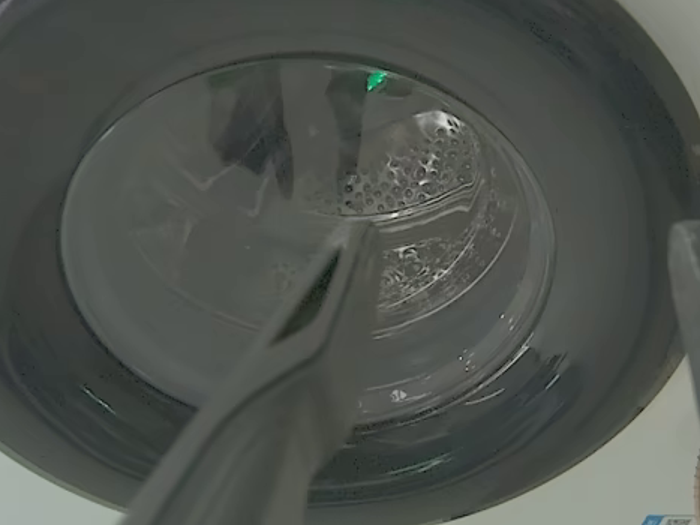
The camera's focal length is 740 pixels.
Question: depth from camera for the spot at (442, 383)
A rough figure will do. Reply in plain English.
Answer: Around 55 centimetres.

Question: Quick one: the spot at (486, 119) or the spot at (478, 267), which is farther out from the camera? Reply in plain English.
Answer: It's the spot at (478, 267).

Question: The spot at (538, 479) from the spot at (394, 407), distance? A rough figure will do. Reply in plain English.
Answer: Somewhere around 12 centimetres.

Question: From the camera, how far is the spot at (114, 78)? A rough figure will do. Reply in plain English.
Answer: The depth is 39 centimetres.

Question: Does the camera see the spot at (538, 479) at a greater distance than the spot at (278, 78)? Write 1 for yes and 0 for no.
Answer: 1

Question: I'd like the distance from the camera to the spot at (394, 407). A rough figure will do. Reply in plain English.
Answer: 56 centimetres from the camera.

